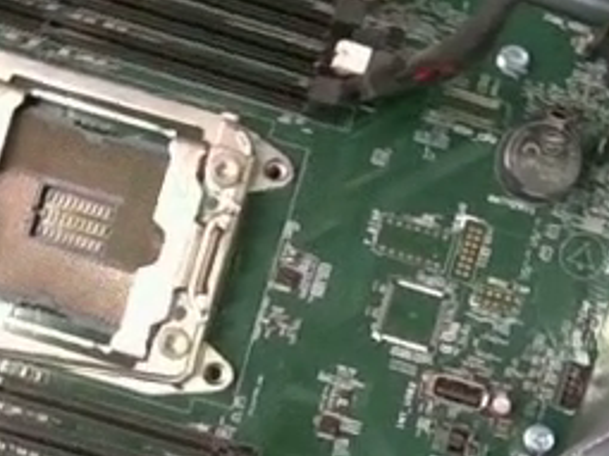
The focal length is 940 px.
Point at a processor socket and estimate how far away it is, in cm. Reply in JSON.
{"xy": [75, 201], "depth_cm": 24.8}
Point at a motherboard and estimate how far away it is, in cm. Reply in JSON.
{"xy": [27, 352], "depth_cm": 24.6}
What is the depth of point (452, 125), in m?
0.252
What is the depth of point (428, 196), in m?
0.252
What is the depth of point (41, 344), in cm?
24.9
